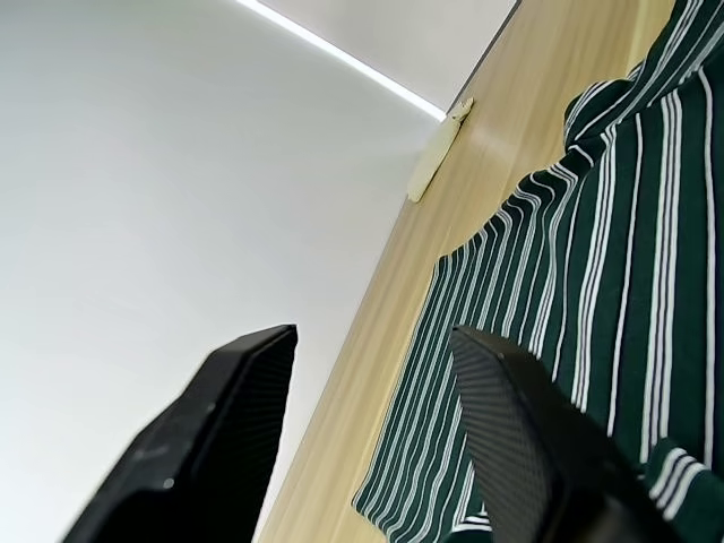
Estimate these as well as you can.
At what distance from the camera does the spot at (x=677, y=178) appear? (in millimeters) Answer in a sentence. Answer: From where the picture was taken, the spot at (x=677, y=178) is about 165 millimeters away.
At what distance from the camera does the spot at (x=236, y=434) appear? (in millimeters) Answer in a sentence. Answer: From where the picture was taken, the spot at (x=236, y=434) is about 63 millimeters away.
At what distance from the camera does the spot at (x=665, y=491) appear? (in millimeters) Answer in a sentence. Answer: From where the picture was taken, the spot at (x=665, y=491) is about 110 millimeters away.
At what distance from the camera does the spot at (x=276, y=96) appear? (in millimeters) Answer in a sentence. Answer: From where the picture was taken, the spot at (x=276, y=96) is about 772 millimeters away.
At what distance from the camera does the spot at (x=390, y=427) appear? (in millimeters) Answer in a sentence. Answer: From where the picture was taken, the spot at (x=390, y=427) is about 373 millimeters away.
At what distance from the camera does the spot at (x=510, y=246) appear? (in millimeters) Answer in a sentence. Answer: From where the picture was taken, the spot at (x=510, y=246) is about 291 millimeters away.
